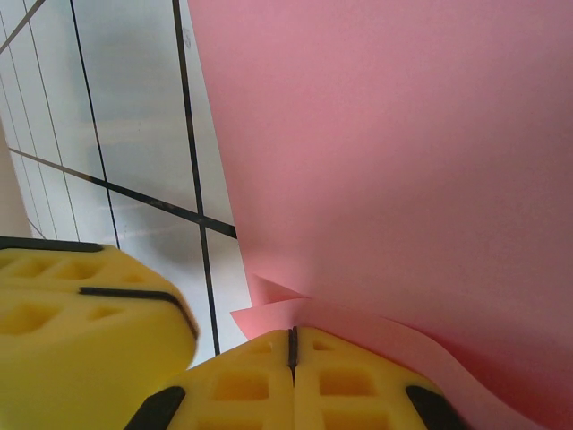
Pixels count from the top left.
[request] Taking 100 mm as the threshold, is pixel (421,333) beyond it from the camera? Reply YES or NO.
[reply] NO.
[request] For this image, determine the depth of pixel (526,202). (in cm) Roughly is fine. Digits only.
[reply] 5
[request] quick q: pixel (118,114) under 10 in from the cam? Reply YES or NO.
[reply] YES.
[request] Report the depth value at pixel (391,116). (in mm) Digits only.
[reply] 61
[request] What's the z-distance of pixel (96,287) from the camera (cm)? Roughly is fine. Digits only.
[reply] 8
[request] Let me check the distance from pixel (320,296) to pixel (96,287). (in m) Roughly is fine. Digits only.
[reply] 0.05
